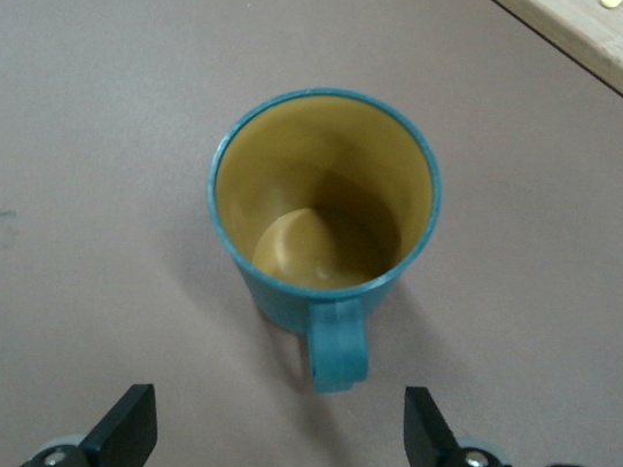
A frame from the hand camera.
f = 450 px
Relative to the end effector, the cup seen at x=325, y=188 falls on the right.
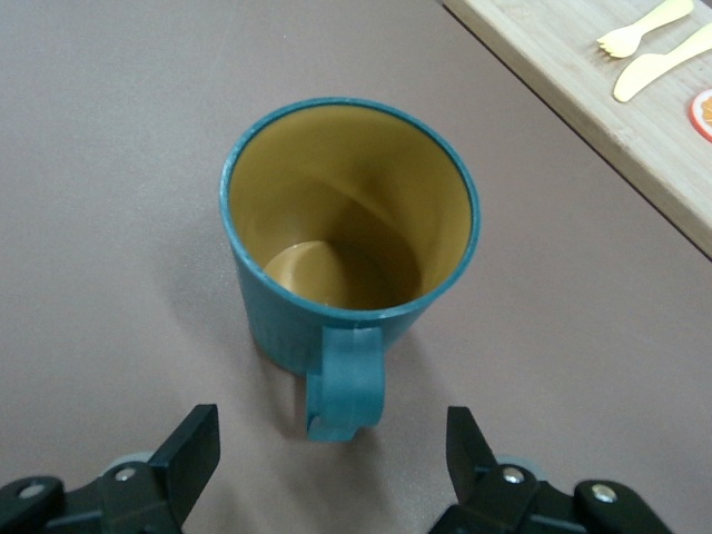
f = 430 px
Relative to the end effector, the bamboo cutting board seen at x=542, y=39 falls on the right.
